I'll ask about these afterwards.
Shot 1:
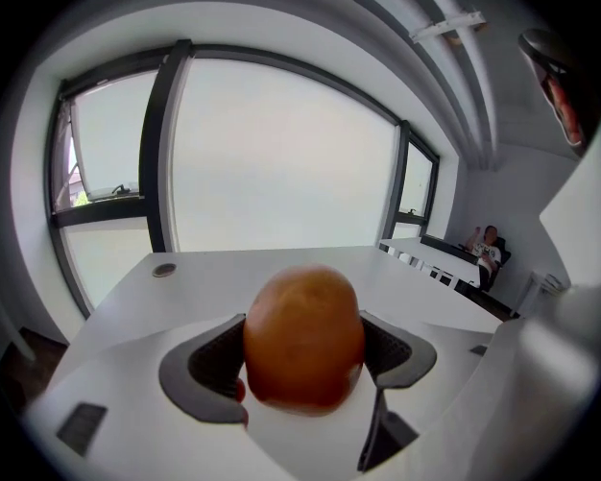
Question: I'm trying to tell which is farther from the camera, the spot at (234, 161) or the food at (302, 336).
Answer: The spot at (234, 161).

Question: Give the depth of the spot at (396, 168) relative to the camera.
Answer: Approx. 106.1 centimetres.

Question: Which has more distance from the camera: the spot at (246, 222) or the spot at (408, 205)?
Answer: The spot at (408, 205).

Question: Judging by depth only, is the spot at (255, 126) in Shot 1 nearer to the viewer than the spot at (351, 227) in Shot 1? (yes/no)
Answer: Yes.

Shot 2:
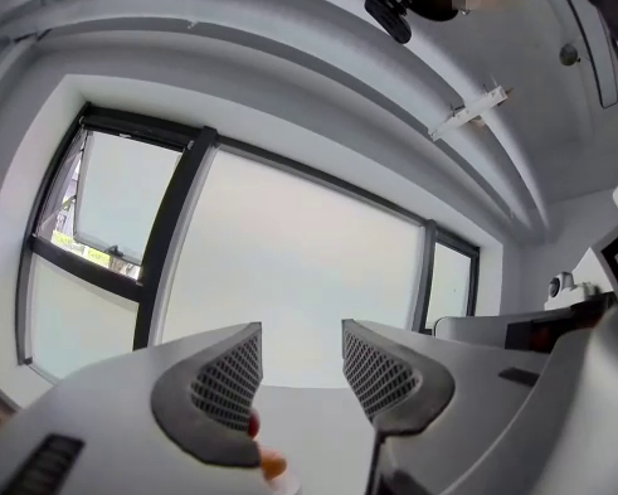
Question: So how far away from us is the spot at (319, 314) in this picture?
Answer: Approx. 106.8 centimetres.

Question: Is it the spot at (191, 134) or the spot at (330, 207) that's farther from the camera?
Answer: The spot at (330, 207).

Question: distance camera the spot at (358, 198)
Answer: Approx. 117.1 centimetres.

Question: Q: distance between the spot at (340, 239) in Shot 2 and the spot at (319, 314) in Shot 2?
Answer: Approx. 45.2 centimetres.

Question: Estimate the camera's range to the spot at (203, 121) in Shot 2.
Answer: Approx. 73.4 centimetres.

